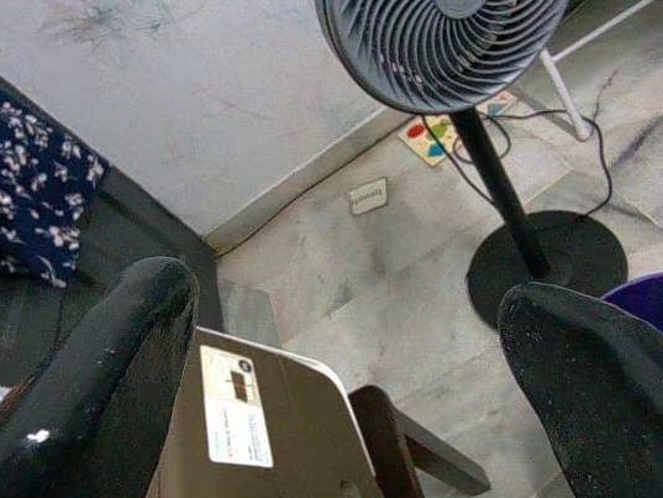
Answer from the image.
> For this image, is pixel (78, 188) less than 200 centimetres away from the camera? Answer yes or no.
Yes
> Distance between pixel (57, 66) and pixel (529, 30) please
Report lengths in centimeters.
Approx. 104.3 centimetres
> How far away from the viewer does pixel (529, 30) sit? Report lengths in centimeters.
Approx. 53.7 centimetres
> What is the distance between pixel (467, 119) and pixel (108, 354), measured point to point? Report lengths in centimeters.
Approx. 70.2 centimetres
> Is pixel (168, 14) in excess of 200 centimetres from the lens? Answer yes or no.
No
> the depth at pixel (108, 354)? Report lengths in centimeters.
Approx. 6.4 centimetres
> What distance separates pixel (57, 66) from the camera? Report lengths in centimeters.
Approx. 113.3 centimetres
